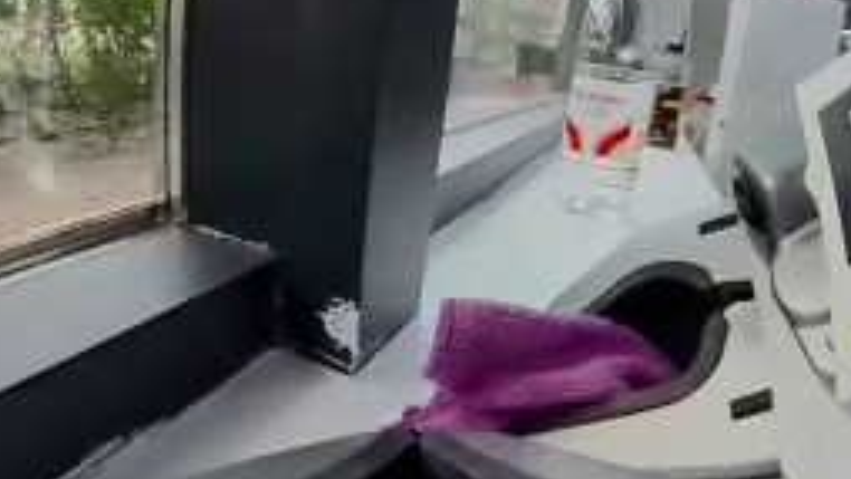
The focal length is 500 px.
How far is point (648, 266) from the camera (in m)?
0.165
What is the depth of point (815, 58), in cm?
112.2
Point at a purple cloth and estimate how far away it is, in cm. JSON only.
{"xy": [510, 366], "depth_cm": 15.4}
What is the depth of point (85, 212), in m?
0.228
